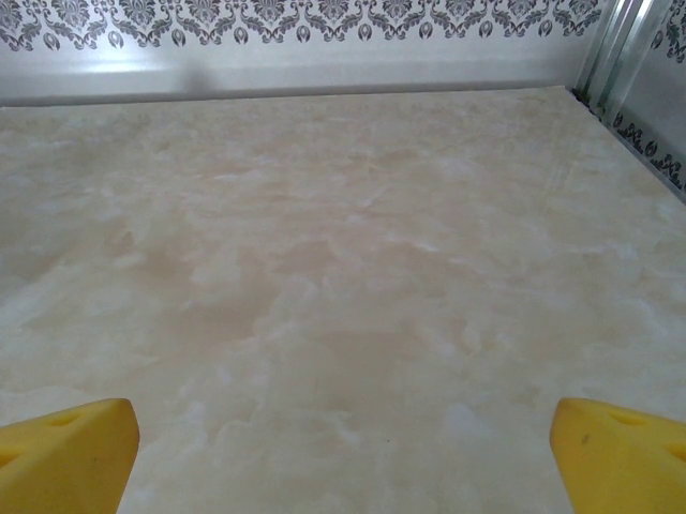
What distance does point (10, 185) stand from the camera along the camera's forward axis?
0.303 metres

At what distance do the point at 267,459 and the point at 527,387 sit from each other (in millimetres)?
118

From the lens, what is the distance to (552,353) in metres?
0.201

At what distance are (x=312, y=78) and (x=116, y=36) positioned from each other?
0.188 m

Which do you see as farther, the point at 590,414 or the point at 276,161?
the point at 276,161

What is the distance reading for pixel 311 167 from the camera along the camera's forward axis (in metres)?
0.315

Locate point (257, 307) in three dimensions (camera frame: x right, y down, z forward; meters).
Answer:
(-0.045, 0.024, 0.222)

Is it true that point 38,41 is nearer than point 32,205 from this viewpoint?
No

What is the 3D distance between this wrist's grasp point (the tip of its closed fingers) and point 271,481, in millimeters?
89

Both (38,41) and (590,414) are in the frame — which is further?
(38,41)

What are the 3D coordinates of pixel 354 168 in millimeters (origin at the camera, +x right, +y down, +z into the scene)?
(8, -69, 315)

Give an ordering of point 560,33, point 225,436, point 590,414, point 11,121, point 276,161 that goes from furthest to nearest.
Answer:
1. point 560,33
2. point 11,121
3. point 276,161
4. point 225,436
5. point 590,414

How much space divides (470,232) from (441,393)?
114mm

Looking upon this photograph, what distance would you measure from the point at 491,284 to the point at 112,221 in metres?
0.239

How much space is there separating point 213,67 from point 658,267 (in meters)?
0.410

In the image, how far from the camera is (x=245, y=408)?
0.183 m

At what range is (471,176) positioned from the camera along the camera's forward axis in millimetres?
307

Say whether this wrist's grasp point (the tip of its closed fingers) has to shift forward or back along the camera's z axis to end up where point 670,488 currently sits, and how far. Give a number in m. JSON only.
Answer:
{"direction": "back", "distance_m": 0.030}

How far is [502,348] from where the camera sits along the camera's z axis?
8.01 inches

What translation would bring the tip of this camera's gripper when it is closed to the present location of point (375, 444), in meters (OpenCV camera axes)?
(0.013, 0.040, 0.078)

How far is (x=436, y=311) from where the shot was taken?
0.220 m

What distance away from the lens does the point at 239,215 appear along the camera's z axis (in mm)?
276

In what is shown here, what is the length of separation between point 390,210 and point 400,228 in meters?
0.019

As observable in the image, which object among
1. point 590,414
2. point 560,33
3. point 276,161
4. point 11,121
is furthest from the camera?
point 560,33

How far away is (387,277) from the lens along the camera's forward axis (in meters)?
0.236

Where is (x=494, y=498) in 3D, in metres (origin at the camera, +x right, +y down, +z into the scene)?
(0.057, 0.089, 0.157)

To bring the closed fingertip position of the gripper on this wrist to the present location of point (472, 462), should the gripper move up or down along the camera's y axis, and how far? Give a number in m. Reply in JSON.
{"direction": "down", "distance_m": 0.044}
